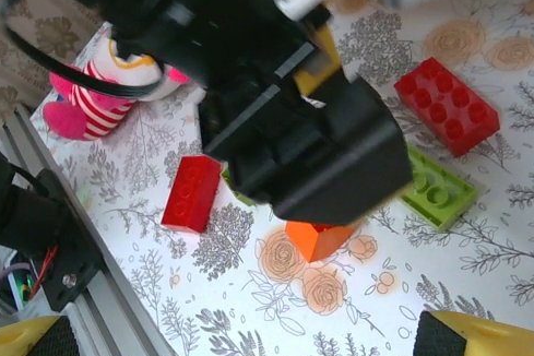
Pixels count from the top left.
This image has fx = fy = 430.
Prompt: If the pink-and-yellow plush toy were put where the green brick near (438,196) is and the green brick near (438,196) where the pink-and-yellow plush toy is, would the green brick near (438,196) be moving toward the camera?
Response: no

Prompt: Turned a quarter turn counterclockwise, would the pink-and-yellow plush toy sit above the green brick near (438,196) in the picture?
Response: no

Prompt: To decrease the gap between the pink-and-yellow plush toy and the green brick near (438,196) by moving only the pink-and-yellow plush toy, do I sweep it right or left in the image?
Response: right

Prompt: Would the green brick near (438,196) need a longer hook than the pink-and-yellow plush toy to pull it in to the camera?
Response: no

Prompt: Calling sorted(objects, key=lambda o: o.y) on pixel coordinates with y pointing down, which is first, the pink-and-yellow plush toy or the green brick near (438,196)?
Response: the pink-and-yellow plush toy

